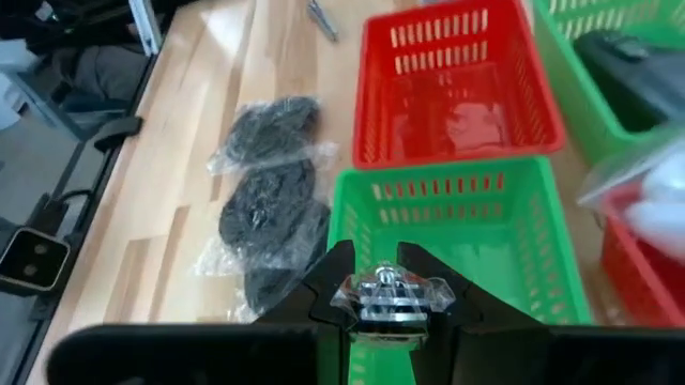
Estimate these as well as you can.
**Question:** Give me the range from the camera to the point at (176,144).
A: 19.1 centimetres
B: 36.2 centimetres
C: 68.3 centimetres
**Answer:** B

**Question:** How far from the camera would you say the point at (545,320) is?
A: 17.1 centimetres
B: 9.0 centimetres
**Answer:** A

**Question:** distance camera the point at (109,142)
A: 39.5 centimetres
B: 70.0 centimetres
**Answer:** A

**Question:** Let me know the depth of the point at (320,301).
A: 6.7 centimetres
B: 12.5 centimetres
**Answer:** A

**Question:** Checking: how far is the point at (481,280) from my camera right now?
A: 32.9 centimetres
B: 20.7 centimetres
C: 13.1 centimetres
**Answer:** B

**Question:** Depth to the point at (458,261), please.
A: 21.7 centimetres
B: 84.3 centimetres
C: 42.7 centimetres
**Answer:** A

